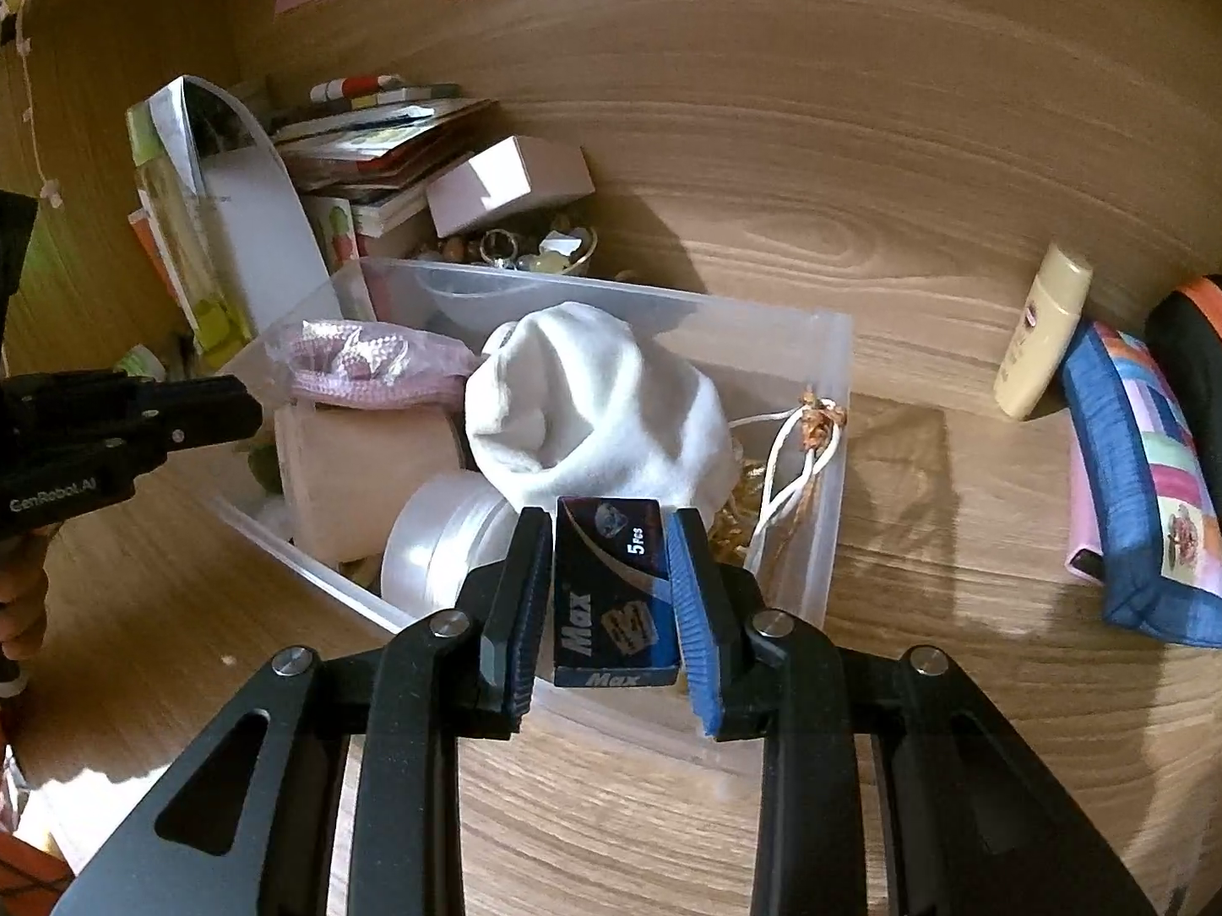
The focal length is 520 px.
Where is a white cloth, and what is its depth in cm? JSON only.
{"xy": [572, 405], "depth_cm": 15.0}
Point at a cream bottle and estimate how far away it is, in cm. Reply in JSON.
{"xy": [1018, 379], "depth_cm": 22.7}
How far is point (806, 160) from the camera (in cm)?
25.2
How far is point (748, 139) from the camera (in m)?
0.26
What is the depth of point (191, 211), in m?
0.27
